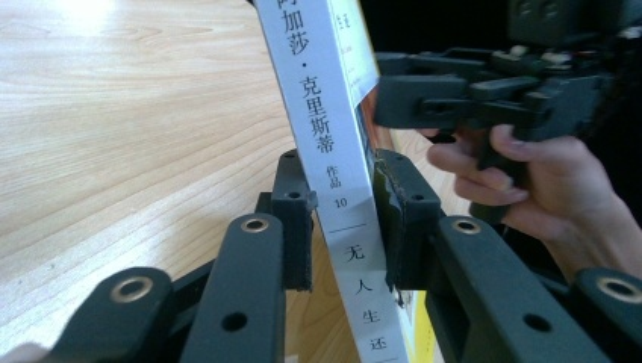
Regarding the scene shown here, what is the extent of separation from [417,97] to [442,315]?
10.3 cm

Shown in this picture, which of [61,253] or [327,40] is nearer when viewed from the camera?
[327,40]

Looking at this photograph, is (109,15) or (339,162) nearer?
(339,162)

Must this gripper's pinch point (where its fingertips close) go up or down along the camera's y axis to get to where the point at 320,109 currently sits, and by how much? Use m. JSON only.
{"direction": "up", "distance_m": 0.021}

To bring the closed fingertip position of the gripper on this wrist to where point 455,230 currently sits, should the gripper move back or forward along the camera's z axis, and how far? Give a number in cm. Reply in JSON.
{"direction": "back", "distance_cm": 3.6}

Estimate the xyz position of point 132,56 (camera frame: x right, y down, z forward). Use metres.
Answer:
(-0.160, -0.106, 0.277)

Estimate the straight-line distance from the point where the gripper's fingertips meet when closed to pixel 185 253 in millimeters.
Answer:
114

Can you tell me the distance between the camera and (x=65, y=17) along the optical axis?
271 millimetres

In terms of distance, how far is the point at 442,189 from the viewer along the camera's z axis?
409 mm

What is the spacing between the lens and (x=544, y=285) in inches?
2.53

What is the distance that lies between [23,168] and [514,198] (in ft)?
0.95

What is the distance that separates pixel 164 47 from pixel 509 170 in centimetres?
31.2

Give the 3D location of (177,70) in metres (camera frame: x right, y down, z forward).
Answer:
(-0.129, -0.101, 0.295)

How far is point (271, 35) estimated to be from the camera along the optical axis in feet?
0.27

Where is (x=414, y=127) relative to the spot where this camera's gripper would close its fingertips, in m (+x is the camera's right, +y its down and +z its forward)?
(0.035, -0.028, 0.046)

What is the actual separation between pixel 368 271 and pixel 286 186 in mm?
36

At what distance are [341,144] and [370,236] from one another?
28mm

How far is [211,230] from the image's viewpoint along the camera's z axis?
19.6 cm

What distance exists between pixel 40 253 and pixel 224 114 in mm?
170

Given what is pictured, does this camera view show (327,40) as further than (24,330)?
No

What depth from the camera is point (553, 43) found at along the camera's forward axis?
181mm

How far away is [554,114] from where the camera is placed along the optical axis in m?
0.16

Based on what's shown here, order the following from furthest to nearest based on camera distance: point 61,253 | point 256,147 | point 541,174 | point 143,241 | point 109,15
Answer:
1. point 109,15
2. point 256,147
3. point 541,174
4. point 143,241
5. point 61,253

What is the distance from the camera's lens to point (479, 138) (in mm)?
210

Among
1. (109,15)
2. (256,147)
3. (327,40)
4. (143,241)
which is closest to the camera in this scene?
(327,40)

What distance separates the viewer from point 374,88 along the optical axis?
16.6 centimetres

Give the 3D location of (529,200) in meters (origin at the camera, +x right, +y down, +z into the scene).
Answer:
(0.144, 0.013, 0.225)
